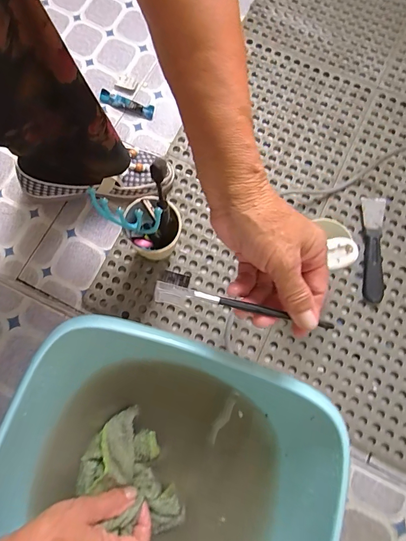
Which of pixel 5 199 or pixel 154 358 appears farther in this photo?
pixel 5 199

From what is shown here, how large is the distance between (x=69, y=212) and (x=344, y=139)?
1.647 ft

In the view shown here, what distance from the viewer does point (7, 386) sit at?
446 mm

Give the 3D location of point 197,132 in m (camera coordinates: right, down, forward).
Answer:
(-0.005, -0.107, 0.269)

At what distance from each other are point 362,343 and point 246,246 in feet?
1.280

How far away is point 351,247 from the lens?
474 millimetres

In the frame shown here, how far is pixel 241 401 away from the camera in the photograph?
1.404ft

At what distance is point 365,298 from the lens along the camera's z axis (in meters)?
0.585

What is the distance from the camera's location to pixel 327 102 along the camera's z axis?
0.648m

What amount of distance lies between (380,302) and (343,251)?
0.163 metres

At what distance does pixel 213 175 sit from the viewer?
0.896 ft

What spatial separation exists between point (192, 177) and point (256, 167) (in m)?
0.366

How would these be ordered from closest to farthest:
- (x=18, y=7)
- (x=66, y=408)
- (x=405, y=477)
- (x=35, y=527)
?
(x=18, y=7) < (x=35, y=527) < (x=66, y=408) < (x=405, y=477)

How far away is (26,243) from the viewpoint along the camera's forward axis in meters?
0.587

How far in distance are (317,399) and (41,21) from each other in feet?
1.229

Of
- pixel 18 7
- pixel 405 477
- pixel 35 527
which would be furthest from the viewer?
pixel 405 477

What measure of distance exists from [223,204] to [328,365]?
0.392m

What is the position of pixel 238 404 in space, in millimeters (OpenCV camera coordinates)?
(41, 155, 428)

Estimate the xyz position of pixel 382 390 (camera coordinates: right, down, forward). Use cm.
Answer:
(26.9, 17.8, 56.4)

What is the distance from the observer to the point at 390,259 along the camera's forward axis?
0.599m

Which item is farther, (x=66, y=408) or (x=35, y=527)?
(x=66, y=408)

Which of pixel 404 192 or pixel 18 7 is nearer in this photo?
pixel 18 7

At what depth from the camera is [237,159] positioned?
0.843 ft
